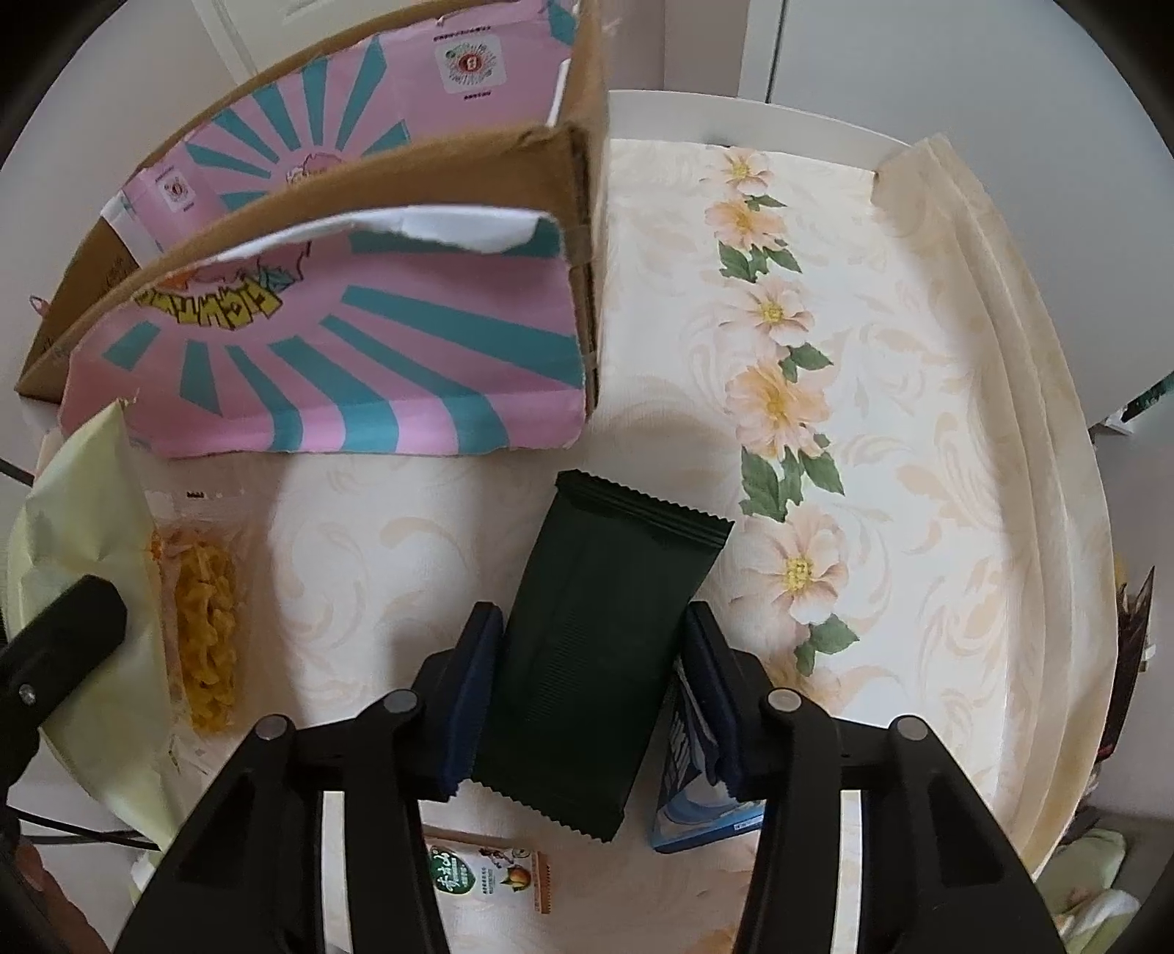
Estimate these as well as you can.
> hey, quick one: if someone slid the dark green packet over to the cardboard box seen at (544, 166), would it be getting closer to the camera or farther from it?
closer
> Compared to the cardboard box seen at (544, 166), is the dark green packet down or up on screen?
down
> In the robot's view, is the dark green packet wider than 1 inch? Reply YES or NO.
YES
